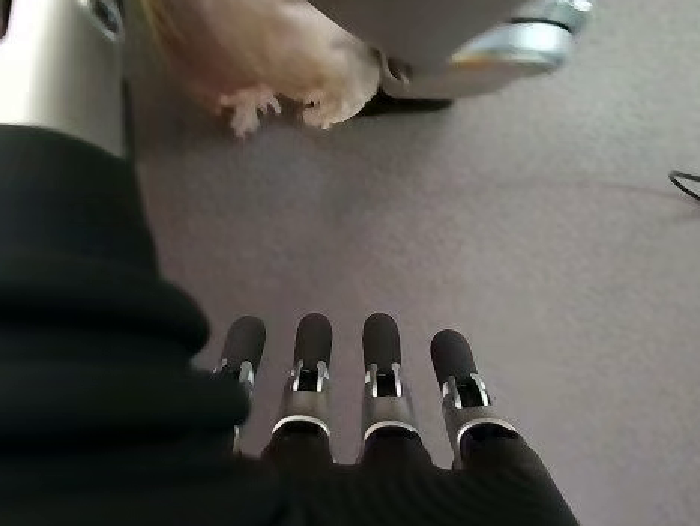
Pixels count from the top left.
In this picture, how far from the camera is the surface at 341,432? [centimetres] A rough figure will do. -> Approx. 51 cm
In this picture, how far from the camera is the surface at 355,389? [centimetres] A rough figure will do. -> Approx. 50 cm
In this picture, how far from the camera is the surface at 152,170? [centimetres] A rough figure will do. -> Approx. 44 cm
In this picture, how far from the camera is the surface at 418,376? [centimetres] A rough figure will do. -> Approx. 50 cm
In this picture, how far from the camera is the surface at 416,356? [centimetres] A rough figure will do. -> Approx. 49 cm
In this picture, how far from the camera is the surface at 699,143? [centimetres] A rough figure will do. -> Approx. 44 cm
